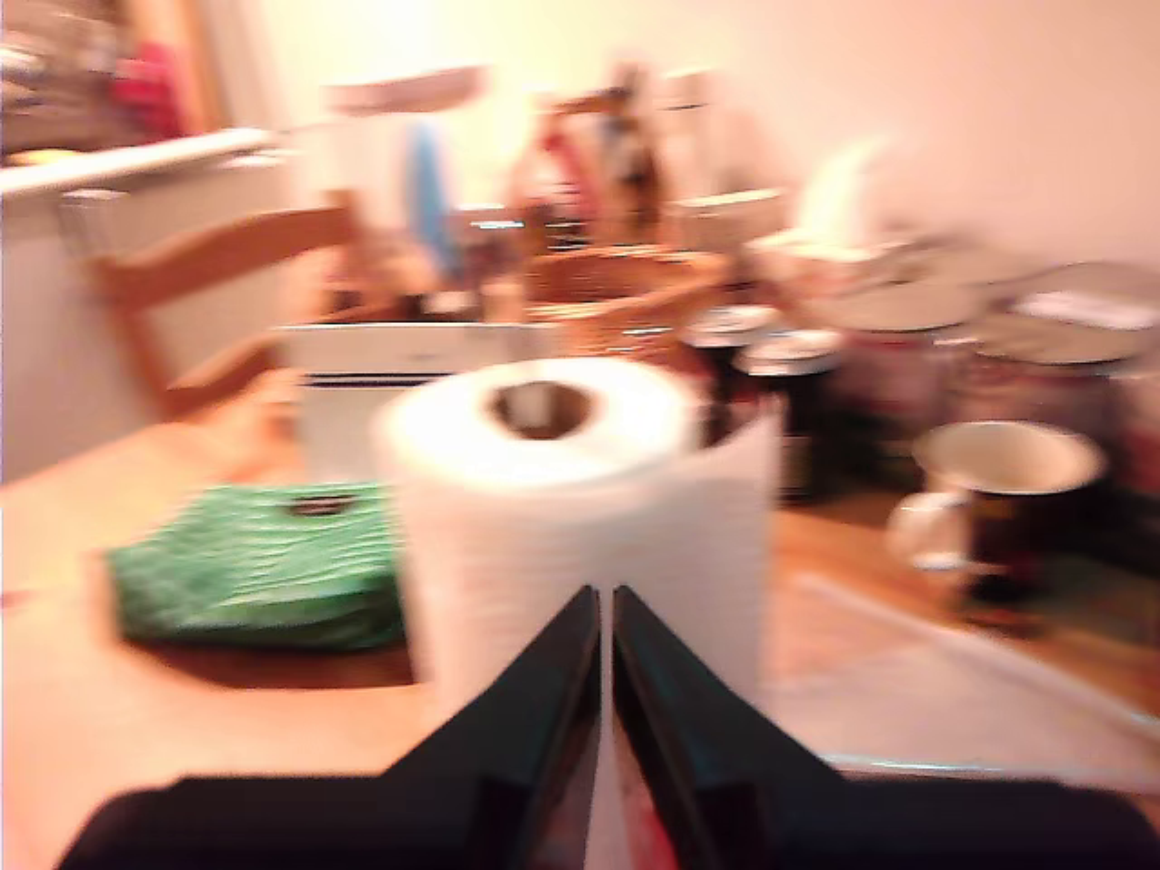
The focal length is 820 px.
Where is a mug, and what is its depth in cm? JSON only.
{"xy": [988, 515], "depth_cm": 45.0}
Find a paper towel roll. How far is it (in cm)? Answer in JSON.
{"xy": [513, 521], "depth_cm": 21.8}
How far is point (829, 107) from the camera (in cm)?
74.4
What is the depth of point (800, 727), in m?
0.413
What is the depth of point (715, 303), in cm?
68.7
